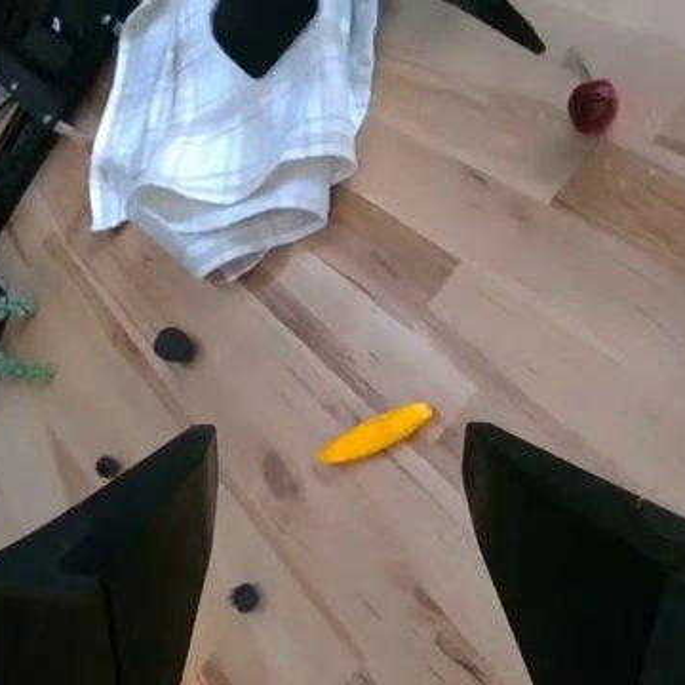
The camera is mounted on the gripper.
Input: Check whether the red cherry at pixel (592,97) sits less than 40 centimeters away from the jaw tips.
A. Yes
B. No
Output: A.
